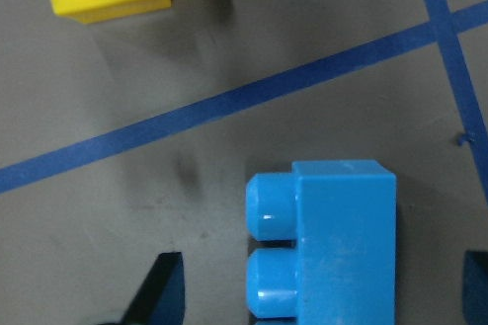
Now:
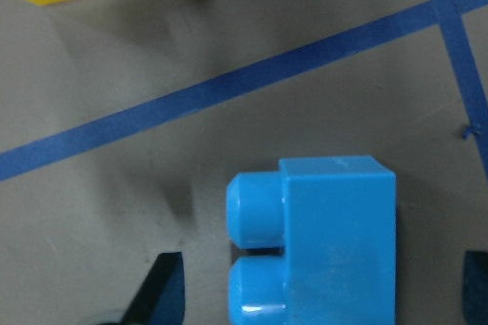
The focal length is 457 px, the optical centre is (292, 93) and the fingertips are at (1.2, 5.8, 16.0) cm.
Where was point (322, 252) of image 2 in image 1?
[330, 244]
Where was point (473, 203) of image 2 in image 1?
[468, 204]
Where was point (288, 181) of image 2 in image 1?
[301, 181]
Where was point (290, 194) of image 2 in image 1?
[302, 192]
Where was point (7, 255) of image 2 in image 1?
[50, 244]
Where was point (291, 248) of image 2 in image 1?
[303, 241]
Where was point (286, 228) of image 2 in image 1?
[299, 223]
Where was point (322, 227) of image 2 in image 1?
[330, 222]
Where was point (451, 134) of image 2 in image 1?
[448, 141]
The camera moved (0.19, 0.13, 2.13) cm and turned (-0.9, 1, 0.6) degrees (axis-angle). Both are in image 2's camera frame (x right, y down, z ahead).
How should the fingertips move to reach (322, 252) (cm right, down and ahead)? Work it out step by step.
Match in image 1: (330, 244)
Lens distortion: small
With the camera's turn undone = (330, 244) rotated by (0.9, -1, -0.6) degrees = (323, 236)
Parallax in y = 236 − 252 = -16 px
Pixels from centre = 236 − 93 = 143 px
Depth = (focal length × move down − pixels from centre × move ahead) ÷ parallax = (457 × 0.13 − 143 × 2.13) ÷ (-16) = (59.41 − 304.59) ÷ (-16) = -245.18 ÷ (-16) = 15.3 cm
Right of the camera = (x − centre x) × depth ÷ focal length = (322 − 292) × 15.3 ÷ 457 = 1.0 cm
Down from the camera = (y − centre y) × depth ÷ focal length = (252 − 93) × 15.3 ÷ 457 = 5.3 cm
From the fingertips = (right, down, depth) − fingertips = (1.0, 5.3, 15.3) − (1.2, 5.8, 16.0) = (-0.2, -0.5, -0.7) cm
Between the fingers? yes
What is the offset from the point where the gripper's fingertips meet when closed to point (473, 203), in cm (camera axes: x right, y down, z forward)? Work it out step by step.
Match in image 1: (468, 204)
Lens distortion: small
With the camera's turn undone = (468, 204) rotated by (0.9, -1, -0.6) degrees = (459, 194)
Parallax in x = 459 − 473 = -14 px
Pixels from centre = 459 − 292 = 167 px
Depth = (focal length × move right − pixels from centre × move ahead) ÷ parallax = (457 × 0.19 − 167 × 2.13) ÷ (-14) = (86.83 − 355.71) ÷ (-14) = -268.88 ÷ (-14) = 19.2 cm
Right of the camera = (x − centre x) × depth ÷ focal length = (473 − 292) × 19.2 ÷ 457 = 7.6 cm
Down from the camera = (y − centre y) × depth ÷ focal length = (203 − 93) × 19.2 ÷ 457 = 4.6 cm
From the fingertips = (right, down, depth) − fingertips = (7.6, 4.6, 19.2) − (1.2, 5.8, 16.0) = (6.4, -1.2, 3.2) cm
Between the fingers? no
